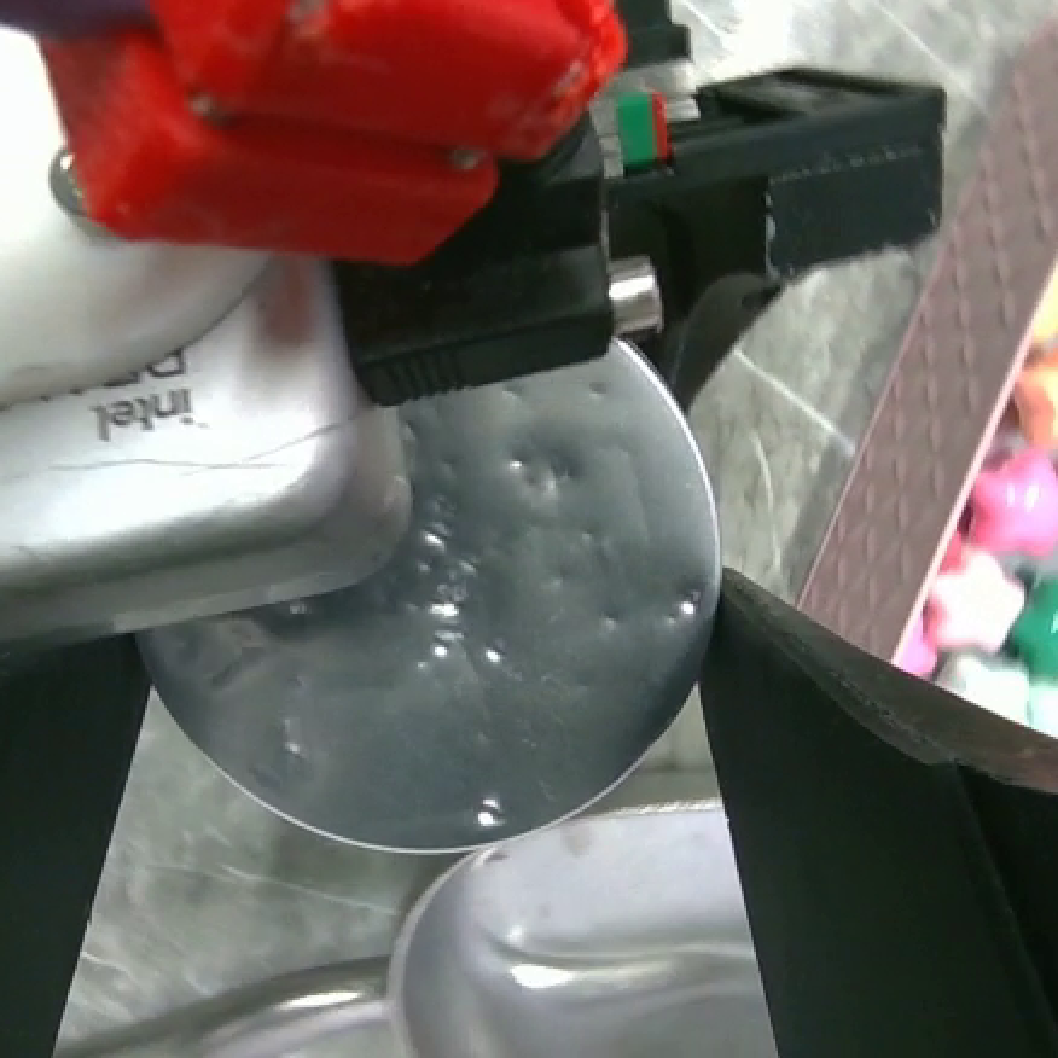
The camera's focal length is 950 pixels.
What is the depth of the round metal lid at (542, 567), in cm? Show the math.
True span ≈ 7.9 cm
Endpoints: (268, 806), (691, 438)
Span in the image = √((691 - 268)² + (806 - 438)²) = 561 px
Depth = focal length × true span / span in the image = 950 × 7.9 / 561 = 13.4 cm
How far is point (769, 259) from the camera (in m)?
0.110
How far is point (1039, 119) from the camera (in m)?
0.193
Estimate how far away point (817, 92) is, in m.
0.115
